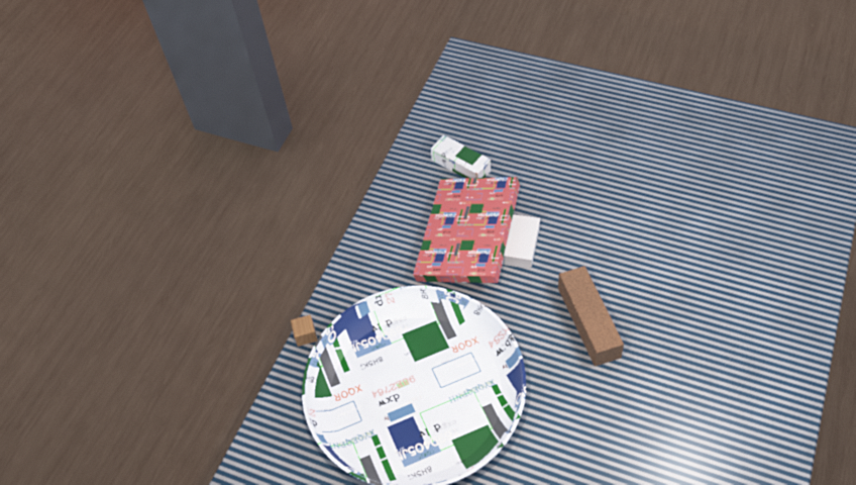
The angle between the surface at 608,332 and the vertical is 90 deg.
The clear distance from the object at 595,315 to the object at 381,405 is 8.4 centimeters.
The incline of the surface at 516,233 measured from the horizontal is 0 deg.
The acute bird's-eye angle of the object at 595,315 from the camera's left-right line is 73 deg.
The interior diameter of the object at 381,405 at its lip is 25.7 centimeters.
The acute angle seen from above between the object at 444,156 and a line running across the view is 37 deg.
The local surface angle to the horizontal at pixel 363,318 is 44 deg.
